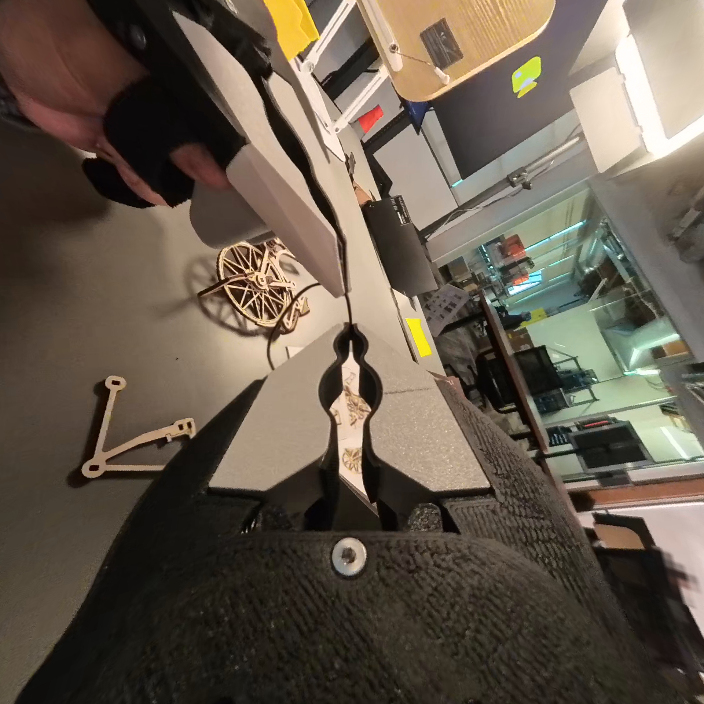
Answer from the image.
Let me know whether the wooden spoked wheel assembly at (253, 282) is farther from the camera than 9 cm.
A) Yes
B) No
A)
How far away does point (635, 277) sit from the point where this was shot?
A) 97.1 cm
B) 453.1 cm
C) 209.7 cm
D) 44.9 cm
B)
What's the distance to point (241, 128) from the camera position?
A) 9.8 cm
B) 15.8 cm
A)
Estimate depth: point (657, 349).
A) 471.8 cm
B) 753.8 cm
A)
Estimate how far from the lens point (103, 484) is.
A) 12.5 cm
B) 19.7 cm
A)
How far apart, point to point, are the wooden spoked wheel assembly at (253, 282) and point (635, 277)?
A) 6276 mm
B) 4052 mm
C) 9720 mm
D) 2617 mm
A)
